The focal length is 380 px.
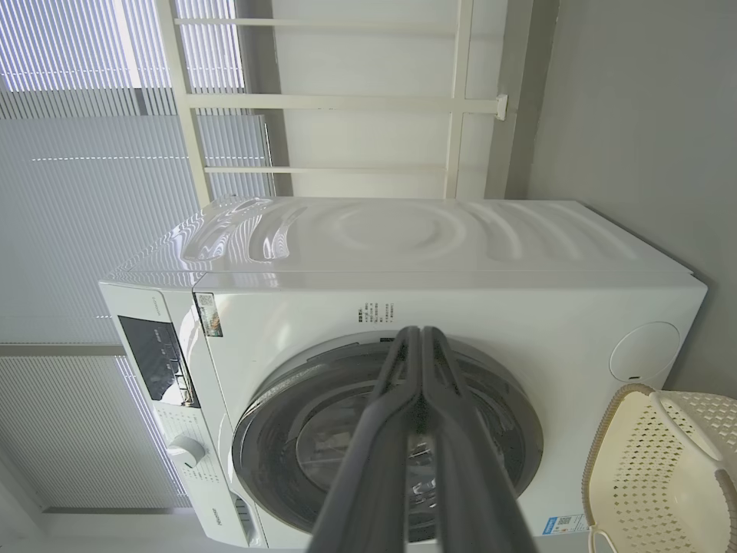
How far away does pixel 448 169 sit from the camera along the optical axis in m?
1.13

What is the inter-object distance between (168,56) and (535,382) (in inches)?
44.65

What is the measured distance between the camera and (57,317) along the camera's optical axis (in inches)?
58.47

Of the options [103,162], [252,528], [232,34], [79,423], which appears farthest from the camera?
[79,423]

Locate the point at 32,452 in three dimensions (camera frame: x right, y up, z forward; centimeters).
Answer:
(-152.7, -80.3, 180.7)

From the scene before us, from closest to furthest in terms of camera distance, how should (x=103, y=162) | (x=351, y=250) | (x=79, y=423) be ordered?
(x=351, y=250) → (x=103, y=162) → (x=79, y=423)

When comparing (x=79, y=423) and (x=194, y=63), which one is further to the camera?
(x=79, y=423)

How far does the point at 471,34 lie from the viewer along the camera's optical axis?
3.397 ft

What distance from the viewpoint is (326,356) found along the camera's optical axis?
0.48 metres

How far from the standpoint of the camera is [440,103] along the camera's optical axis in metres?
1.06

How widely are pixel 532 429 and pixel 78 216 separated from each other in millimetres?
1483

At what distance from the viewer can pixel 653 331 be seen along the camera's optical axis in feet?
1.54

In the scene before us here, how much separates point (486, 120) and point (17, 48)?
1.36 meters

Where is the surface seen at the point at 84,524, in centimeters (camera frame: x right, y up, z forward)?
(-141.6, -123.9, 195.7)

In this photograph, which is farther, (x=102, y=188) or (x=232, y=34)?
(x=102, y=188)

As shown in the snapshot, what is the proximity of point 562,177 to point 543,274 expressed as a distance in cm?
53.8

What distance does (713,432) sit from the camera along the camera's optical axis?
13.69 inches

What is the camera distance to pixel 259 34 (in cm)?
106.8

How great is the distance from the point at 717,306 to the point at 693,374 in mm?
105

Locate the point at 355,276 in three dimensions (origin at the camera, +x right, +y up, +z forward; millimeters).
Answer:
(-15, -1, 490)

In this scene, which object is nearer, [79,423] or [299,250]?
[299,250]

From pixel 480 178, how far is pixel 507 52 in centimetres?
36.7

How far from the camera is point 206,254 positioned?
0.56 metres
